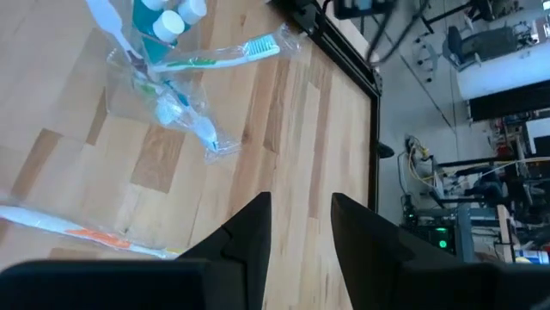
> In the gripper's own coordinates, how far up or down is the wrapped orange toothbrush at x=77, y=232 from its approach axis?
10.4 cm down
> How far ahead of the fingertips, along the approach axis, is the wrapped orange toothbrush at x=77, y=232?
12.4 cm
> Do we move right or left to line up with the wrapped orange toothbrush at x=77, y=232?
left
